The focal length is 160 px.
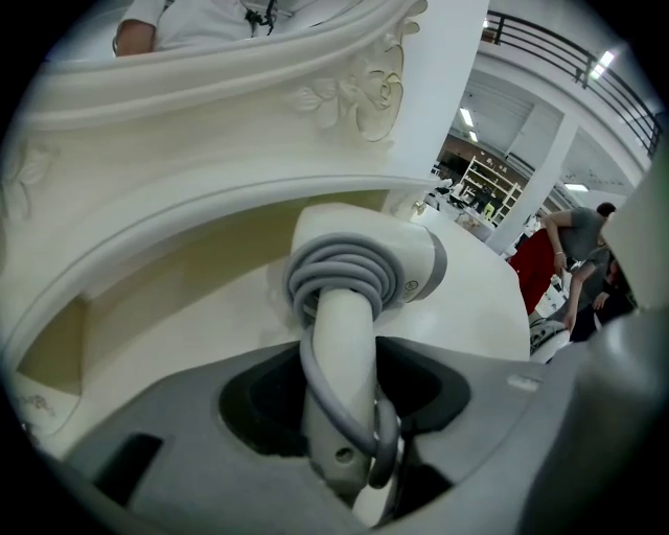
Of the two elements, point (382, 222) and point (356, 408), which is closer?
point (356, 408)

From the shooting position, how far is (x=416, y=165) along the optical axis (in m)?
0.44

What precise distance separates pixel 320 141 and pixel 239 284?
0.20 meters

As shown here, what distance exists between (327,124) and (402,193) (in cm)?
14.2

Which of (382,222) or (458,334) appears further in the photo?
(458,334)

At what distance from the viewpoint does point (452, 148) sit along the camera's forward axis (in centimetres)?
314.2

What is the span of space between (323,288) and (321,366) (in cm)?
4.5

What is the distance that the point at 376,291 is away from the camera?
0.10 meters

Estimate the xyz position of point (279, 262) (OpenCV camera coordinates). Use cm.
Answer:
(-6.2, -0.4, 16.2)

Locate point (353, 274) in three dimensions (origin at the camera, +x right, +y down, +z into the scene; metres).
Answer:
(0.010, 0.004, 0.094)

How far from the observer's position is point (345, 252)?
9.8cm

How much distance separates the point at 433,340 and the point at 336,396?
0.394 feet

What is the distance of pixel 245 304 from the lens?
124mm

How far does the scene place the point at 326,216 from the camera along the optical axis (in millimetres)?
104

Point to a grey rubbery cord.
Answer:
(335, 278)

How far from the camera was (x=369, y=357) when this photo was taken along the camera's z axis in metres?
0.08

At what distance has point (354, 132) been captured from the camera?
0.655 feet

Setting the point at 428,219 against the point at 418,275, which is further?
the point at 428,219
